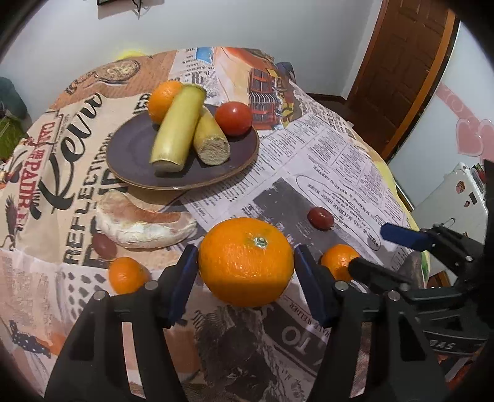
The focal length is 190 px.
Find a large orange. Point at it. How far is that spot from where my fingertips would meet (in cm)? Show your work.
Where the fingertips would meet: at (246, 248), depth: about 13.1 cm
Large orange: at (246, 257), depth: about 10.1 cm
Forward = object depth - fingertip depth = 10.1 - 13.1 = -3.0 cm
Right of the fingertips: about 0.0 cm
Down from the fingertips: about -0.3 cm
Straight-line distance = sqrt(forward^2 + right^2 + down^2) = sqrt((-3.0)^2 + 0.0^2 + (-0.3)^2) = 3.0 cm
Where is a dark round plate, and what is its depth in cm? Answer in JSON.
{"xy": [131, 144], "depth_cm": 20.4}
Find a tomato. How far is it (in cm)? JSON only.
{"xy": [234, 116], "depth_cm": 21.9}
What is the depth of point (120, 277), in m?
0.102
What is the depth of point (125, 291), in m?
0.102
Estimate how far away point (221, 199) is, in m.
0.184
